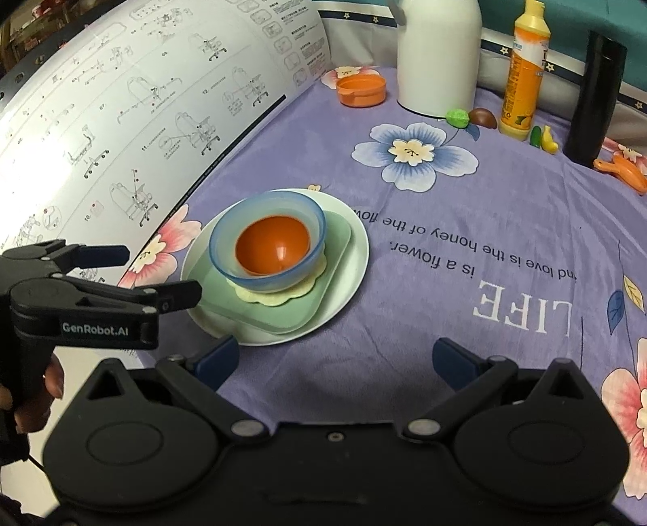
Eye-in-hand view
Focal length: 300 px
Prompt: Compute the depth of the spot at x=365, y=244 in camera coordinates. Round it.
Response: About 11 inches

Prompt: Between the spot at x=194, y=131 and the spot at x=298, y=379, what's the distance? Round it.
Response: About 16 inches

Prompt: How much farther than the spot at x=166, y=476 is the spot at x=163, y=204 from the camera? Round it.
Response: About 14 inches

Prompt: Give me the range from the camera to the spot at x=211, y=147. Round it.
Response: About 17 inches

